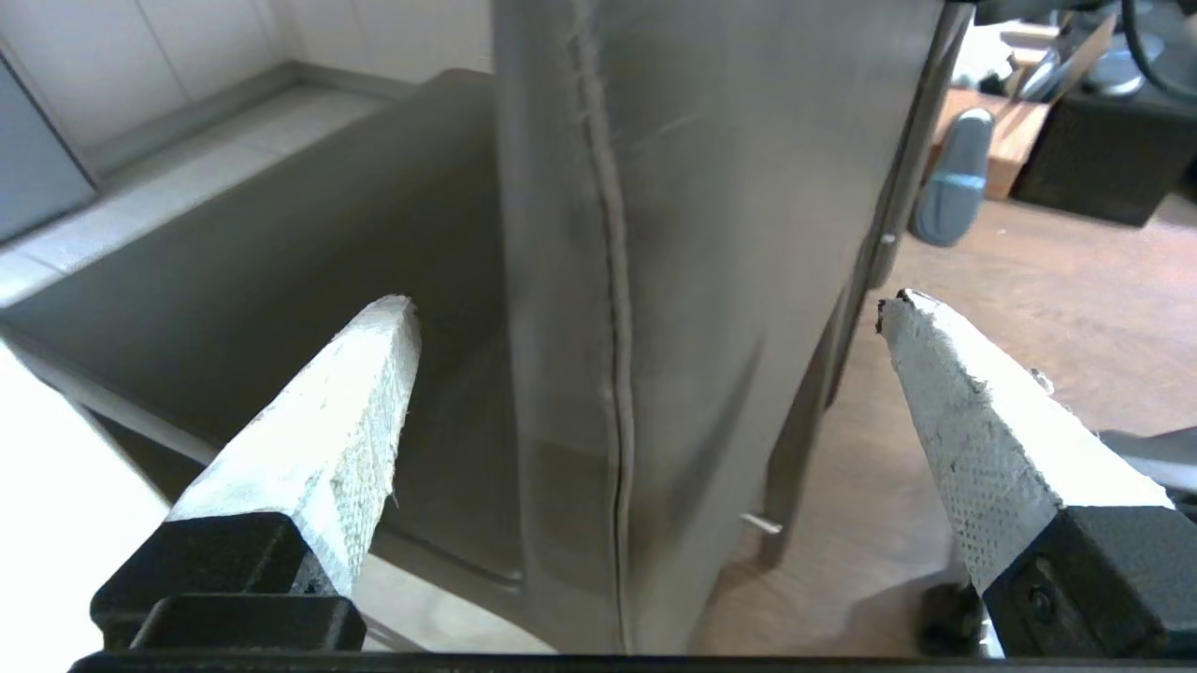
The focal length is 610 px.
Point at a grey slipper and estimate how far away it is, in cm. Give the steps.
Location: (954, 193)
Opposite edges: (934, 244), (984, 110)
Size in pixels = √((984 − 934)² + (244 − 110)²) = 143 px
True size ≈ 28.8 cm
Distance from the camera = focal length × true size ÷ size in pixels = 610 × 28.8 ÷ 143 = 122.9 cm
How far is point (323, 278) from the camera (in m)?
0.371
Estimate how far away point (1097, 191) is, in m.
1.292
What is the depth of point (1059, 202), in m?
1.345
